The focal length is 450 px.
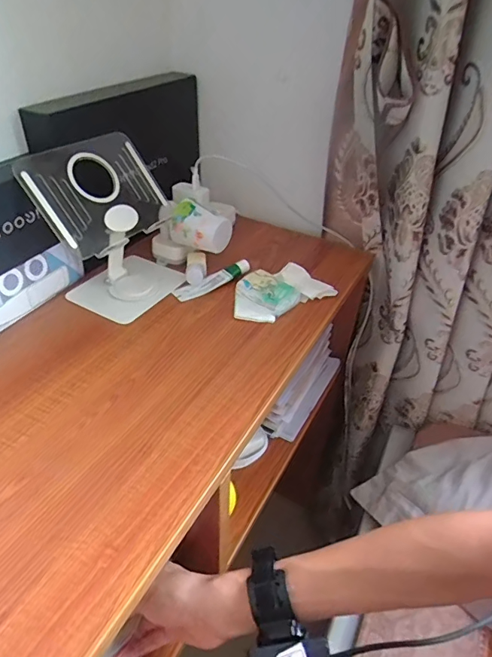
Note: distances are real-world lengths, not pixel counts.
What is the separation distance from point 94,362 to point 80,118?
455 mm

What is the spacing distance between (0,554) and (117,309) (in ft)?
1.01

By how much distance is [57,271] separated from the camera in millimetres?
574

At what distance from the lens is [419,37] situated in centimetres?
49.6

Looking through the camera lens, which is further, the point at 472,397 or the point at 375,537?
the point at 472,397

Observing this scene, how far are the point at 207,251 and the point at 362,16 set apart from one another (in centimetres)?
32.3

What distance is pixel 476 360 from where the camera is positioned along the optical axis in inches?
26.69

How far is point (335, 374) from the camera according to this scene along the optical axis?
2.726ft

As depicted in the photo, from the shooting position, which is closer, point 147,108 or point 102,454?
point 102,454

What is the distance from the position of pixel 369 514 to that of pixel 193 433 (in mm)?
372

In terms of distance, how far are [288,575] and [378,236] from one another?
487 millimetres

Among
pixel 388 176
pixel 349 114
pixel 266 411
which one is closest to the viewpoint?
pixel 266 411

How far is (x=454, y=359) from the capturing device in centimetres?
69.0

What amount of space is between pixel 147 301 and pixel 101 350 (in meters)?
0.10

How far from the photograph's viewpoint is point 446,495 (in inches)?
24.72

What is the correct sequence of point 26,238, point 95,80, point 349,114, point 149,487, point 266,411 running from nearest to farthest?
point 149,487 < point 266,411 < point 26,238 < point 349,114 < point 95,80

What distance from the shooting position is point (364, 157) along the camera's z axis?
0.61 metres

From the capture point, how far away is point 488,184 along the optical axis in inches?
20.86

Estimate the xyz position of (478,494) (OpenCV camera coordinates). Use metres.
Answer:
(0.322, 0.229, 0.620)

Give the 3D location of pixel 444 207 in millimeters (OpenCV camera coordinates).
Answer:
(258, -157, 583)

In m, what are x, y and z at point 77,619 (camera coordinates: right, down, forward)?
(-0.113, 0.195, 0.300)

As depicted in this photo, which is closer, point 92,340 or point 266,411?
point 266,411

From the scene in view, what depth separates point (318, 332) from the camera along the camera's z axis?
0.55 meters
